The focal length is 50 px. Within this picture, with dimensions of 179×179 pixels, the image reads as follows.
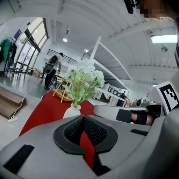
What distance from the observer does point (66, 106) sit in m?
0.384

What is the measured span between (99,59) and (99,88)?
0.937 meters

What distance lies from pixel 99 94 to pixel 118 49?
11.334 feet

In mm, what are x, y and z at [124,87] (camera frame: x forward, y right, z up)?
(1662, 1179, 63)

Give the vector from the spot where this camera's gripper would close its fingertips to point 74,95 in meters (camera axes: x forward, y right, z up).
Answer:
(0.056, -0.043, 0.034)

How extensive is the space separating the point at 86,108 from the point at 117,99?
2.249 m

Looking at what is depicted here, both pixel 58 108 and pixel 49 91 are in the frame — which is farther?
pixel 49 91

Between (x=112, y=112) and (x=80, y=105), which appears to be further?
(x=80, y=105)

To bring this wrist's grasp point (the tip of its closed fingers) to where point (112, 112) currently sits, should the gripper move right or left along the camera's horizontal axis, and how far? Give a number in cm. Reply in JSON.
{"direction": "right", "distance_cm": 4.5}

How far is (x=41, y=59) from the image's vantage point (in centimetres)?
363.3

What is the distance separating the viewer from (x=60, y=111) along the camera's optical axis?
287mm

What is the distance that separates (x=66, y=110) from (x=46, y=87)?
2.532 metres

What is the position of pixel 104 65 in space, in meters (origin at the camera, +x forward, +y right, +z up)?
(1.725, 0.509, 0.806)

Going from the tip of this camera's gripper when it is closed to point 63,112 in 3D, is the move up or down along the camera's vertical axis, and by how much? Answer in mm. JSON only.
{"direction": "down", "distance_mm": 93}

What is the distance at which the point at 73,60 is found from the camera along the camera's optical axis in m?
5.540

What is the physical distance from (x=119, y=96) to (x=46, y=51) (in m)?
7.298

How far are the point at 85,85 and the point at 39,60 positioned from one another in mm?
6449

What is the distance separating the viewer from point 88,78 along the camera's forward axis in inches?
6.57

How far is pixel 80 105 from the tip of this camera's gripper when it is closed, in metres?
0.434

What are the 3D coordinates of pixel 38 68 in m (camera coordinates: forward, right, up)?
(3.717, -5.048, 2.102)

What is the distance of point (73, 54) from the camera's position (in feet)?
17.420

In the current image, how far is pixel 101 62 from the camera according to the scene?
1.555 metres

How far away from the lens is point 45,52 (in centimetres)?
378.6

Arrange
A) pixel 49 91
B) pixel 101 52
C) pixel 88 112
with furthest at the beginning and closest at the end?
pixel 101 52 → pixel 49 91 → pixel 88 112

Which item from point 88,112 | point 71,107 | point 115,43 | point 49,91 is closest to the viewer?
point 71,107

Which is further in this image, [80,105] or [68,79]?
[80,105]

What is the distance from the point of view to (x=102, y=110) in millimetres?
93
